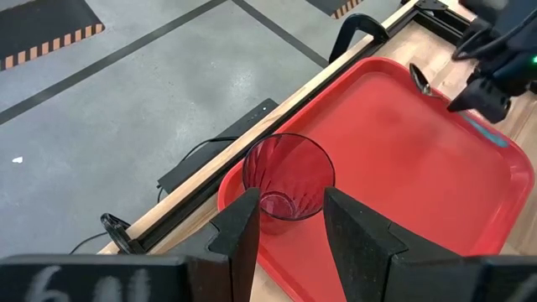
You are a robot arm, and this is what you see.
Relative to the gripper, the tray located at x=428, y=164 is on the right.
The forward distance from the fingertips along the gripper's pointing direction to the tray is 13 inches.
